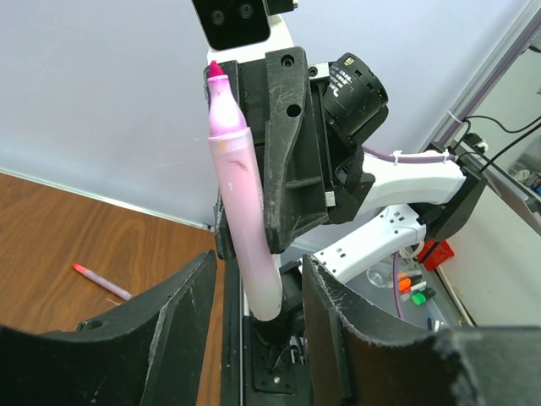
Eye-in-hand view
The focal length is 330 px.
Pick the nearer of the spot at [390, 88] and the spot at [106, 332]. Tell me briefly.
The spot at [106, 332] is nearer.
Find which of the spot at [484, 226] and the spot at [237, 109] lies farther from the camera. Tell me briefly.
Farther: the spot at [484, 226]
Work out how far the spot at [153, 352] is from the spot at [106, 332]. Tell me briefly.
It comes to 1.1 cm.
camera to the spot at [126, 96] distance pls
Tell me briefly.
The camera is 60.4 cm from the spot at [126, 96].
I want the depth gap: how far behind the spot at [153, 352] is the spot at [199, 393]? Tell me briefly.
About 38.1 cm further away.
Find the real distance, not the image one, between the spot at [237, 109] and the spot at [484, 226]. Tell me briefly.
It comes to 279.0 cm.
